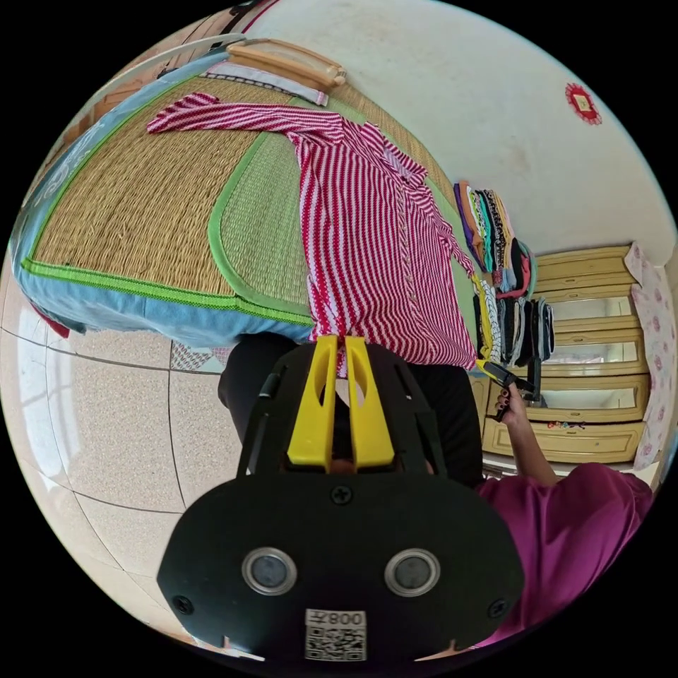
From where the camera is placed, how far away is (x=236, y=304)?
26.6cm

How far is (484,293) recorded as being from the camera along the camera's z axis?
1021 millimetres

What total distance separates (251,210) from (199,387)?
0.876 m

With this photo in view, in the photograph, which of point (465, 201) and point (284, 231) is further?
point (465, 201)

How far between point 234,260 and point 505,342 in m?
2.090

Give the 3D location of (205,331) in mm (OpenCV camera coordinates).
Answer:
(-227, -23, 288)

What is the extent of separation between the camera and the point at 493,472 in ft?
4.154

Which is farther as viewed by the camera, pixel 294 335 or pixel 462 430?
pixel 462 430

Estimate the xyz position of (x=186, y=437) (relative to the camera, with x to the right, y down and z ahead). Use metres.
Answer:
(-0.781, 0.464, 0.759)

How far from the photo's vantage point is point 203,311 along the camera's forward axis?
0.255m

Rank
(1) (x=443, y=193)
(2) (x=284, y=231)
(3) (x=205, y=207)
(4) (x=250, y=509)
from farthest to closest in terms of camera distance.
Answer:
1. (1) (x=443, y=193)
2. (2) (x=284, y=231)
3. (3) (x=205, y=207)
4. (4) (x=250, y=509)

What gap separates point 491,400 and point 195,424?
2.958 metres

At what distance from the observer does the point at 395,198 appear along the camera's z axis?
0.565 m

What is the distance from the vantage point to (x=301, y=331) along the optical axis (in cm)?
35.8

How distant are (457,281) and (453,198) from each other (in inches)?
31.99

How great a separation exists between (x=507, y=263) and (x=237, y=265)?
1.787 metres

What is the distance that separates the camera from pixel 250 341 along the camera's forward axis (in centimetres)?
33.5

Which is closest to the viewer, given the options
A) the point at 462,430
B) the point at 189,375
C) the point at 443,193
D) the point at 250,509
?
the point at 250,509

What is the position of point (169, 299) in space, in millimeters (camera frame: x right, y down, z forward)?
(-239, -63, 210)

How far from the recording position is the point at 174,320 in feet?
0.800

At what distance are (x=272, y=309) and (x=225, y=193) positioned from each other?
9.21 inches

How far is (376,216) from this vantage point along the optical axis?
498 millimetres

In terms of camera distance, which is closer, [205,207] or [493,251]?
[205,207]
